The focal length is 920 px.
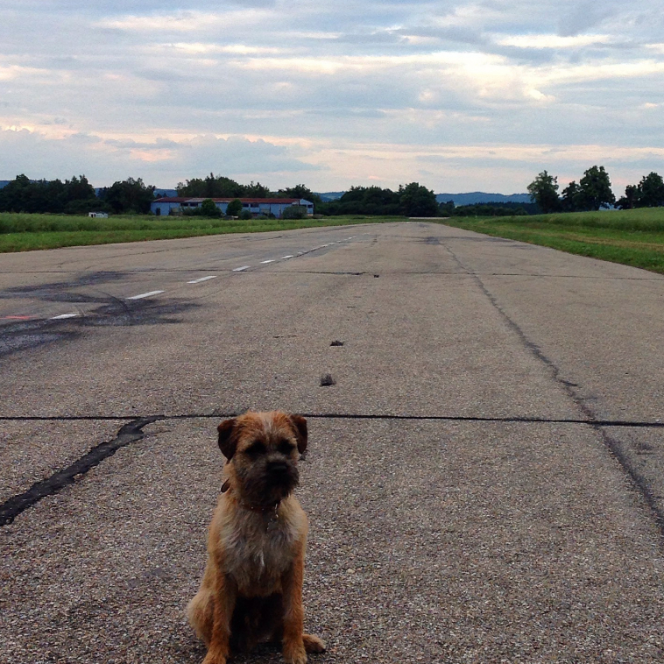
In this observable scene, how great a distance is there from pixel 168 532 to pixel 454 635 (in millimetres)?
1605

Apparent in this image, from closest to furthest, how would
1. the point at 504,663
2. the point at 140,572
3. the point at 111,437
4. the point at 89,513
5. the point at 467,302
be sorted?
1. the point at 504,663
2. the point at 140,572
3. the point at 89,513
4. the point at 111,437
5. the point at 467,302

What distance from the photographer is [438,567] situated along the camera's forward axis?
410 cm

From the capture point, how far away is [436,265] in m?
24.8

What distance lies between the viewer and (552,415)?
23.2 ft

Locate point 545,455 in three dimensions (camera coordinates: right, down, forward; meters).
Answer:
(1.37, 0.78, 5.97)

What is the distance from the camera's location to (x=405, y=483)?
5298 millimetres

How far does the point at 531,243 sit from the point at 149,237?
1950cm

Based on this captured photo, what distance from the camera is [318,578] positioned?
3.98 metres

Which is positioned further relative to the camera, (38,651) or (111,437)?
(111,437)

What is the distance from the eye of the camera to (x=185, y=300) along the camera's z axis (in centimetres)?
1479

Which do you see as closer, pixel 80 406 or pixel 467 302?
pixel 80 406

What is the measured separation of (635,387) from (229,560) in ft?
19.4

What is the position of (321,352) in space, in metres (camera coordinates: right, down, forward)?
(-0.10, 0.21, 9.73)

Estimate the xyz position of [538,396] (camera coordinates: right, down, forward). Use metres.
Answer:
(1.74, 0.54, 7.77)

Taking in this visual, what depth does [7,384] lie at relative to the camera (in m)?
7.97

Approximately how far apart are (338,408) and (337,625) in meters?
3.62

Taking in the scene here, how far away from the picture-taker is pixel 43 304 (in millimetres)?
14089

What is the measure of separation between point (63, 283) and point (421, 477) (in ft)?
45.3

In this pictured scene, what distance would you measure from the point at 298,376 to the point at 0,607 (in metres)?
4.83

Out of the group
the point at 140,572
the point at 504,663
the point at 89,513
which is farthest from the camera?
the point at 89,513

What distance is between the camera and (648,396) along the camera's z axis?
7.92 m

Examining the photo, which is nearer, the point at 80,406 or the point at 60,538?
the point at 60,538
